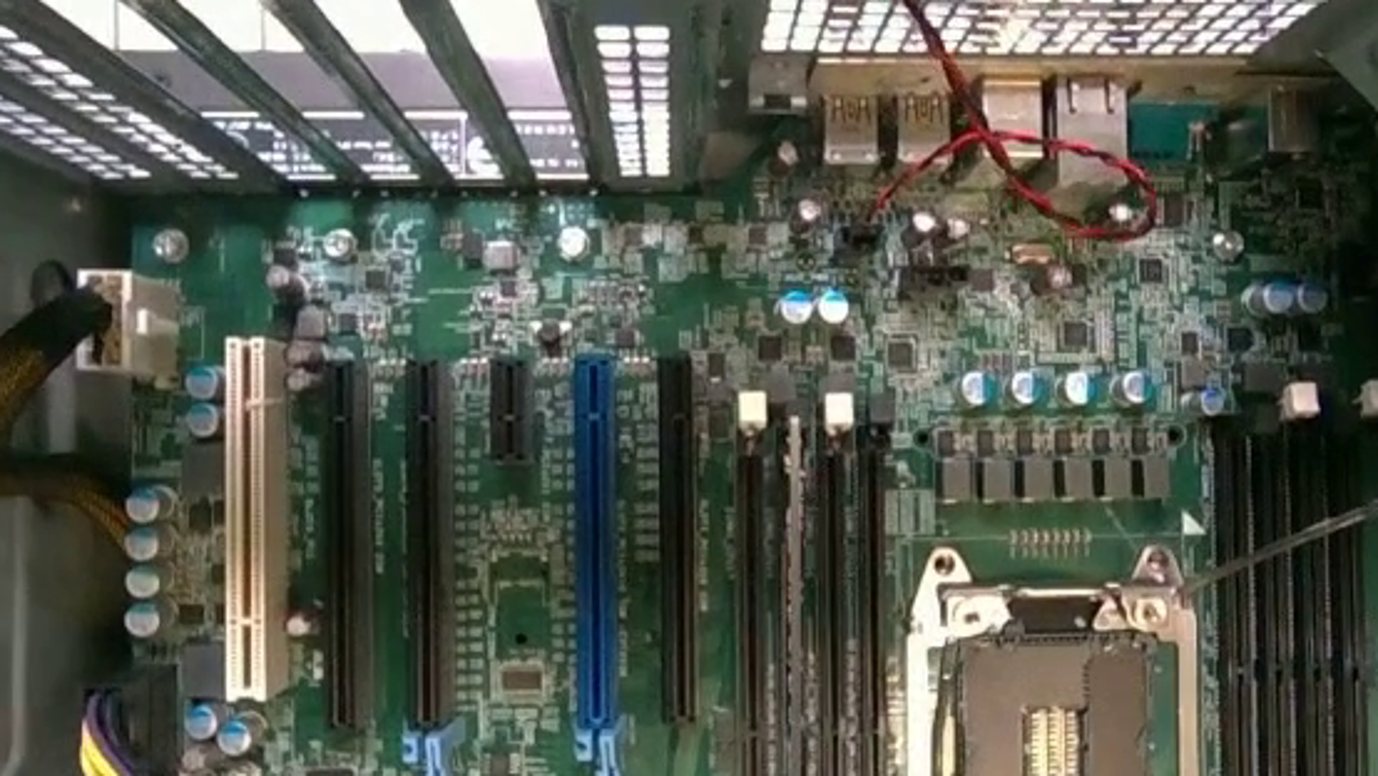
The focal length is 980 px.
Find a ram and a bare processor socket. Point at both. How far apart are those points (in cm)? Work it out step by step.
Ram: at (797, 580), depth ≈ 24.4 cm
Bare processor socket: at (1055, 727), depth ≈ 25.0 cm
Difference in the image plane ≈ 7.7 cm
Depth difference = 25.0 − 24.4 = 0.6 cm
Straight-line distance = √(difference in the image plane² + depth difference²) = √(7.7² + 0.6²) = 7.7 cm
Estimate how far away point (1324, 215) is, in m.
0.258
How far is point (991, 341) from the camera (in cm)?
25.3
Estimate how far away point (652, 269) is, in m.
0.250
